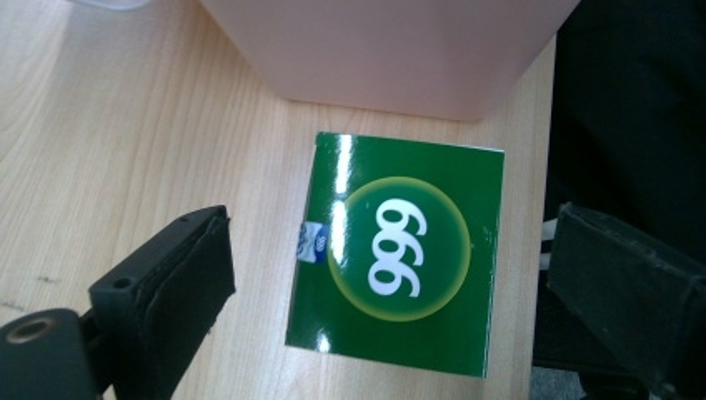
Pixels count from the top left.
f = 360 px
how wide the green box is?
A) 7.4 cm B) 5.1 cm
Answer: A
